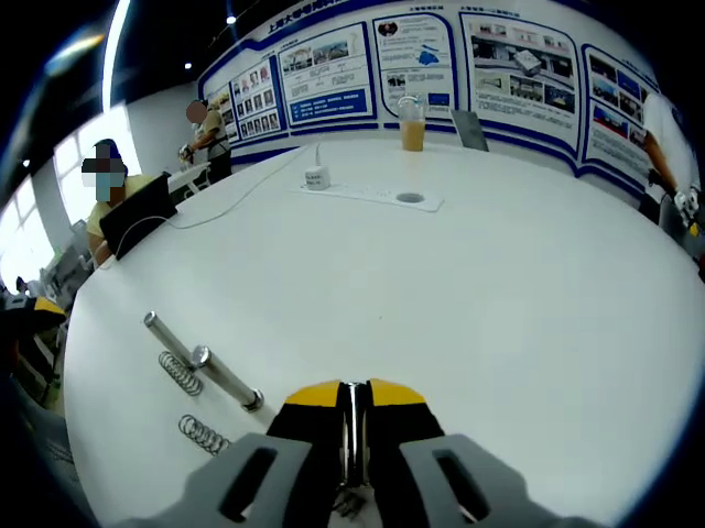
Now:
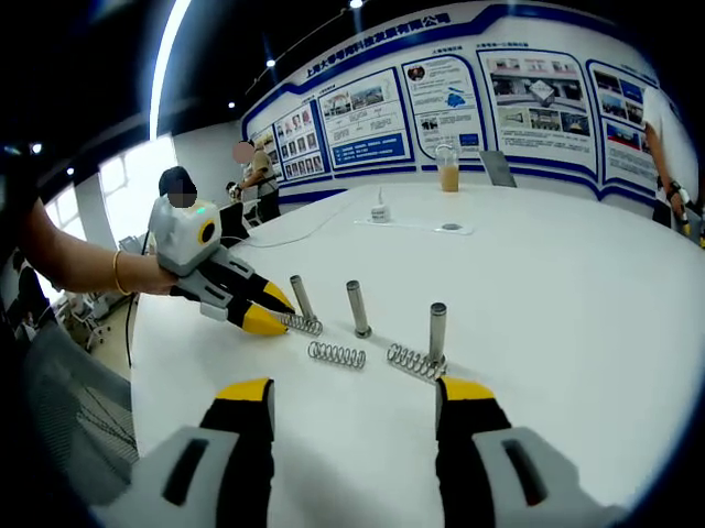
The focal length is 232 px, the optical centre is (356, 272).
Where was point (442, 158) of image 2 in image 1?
[405, 113]
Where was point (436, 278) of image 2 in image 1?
[376, 295]
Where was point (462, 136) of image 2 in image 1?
[431, 95]
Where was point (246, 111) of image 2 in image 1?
[203, 71]
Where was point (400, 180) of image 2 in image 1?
[359, 137]
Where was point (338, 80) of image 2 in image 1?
[302, 35]
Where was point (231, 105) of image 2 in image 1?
[188, 65]
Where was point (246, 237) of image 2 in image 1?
[171, 214]
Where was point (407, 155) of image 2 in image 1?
[369, 112]
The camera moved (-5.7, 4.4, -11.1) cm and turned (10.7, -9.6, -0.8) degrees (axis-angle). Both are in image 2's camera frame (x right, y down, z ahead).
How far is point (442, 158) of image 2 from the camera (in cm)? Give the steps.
Match in image 1: (405, 113)
Lens distortion: too large to triangulate
Estimated depth ≈ 70.4 cm
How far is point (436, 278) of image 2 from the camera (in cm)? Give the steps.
Match in image 1: (376, 295)
Lens distortion: small
With the camera's turn undone = (376, 295) rotated by (-10.7, 9.6, 0.8) degrees = (417, 342)
Shift in y = 342 - 278 = 64 px
Pixels from centre = 342 - 272 = 70 px
Depth = (focal length * move down - pixels from centre * move ahead) / shift = (232 * 4.4 - 70 * (-11.1)) / 64 = (1020.8 - (-777)) / 64 = 1797.8 / 64 = 28.1 cm
